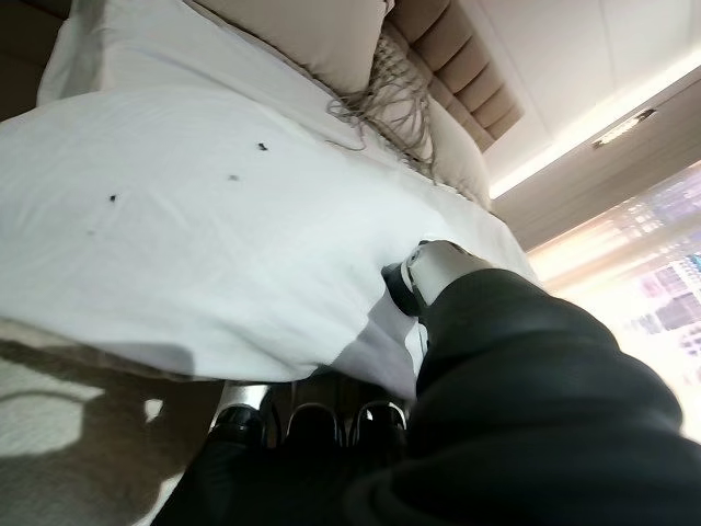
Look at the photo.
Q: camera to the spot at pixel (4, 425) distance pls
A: about 16 cm
